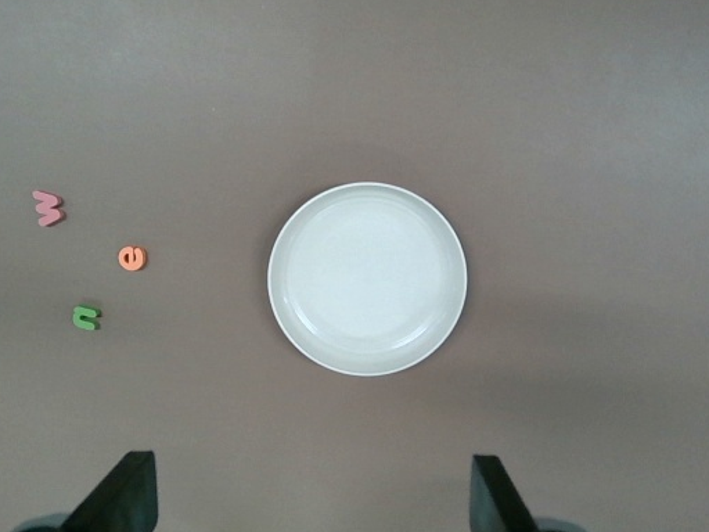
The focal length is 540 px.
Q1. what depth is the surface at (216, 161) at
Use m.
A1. 0.534 metres

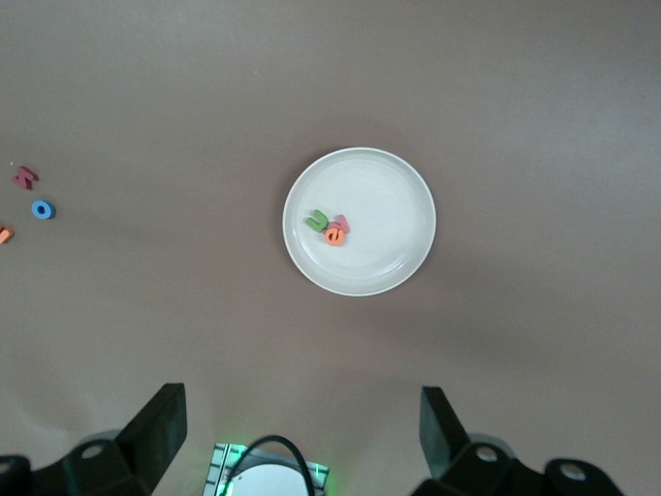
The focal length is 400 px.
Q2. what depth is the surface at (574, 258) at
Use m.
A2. 0.556 metres

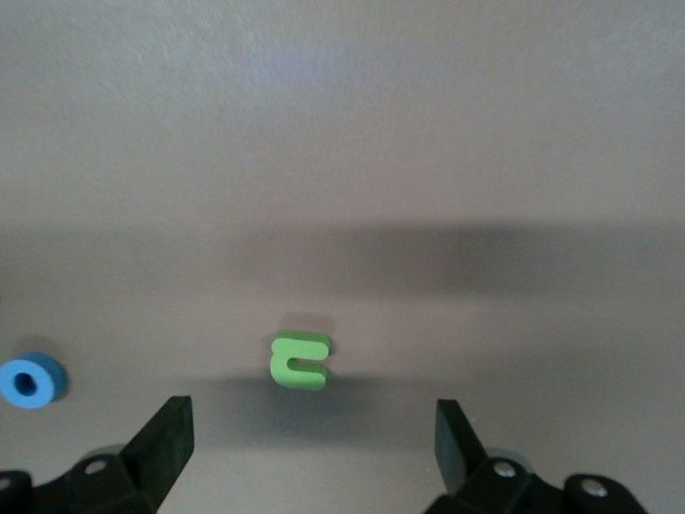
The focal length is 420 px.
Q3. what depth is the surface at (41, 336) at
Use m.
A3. 0.184 metres

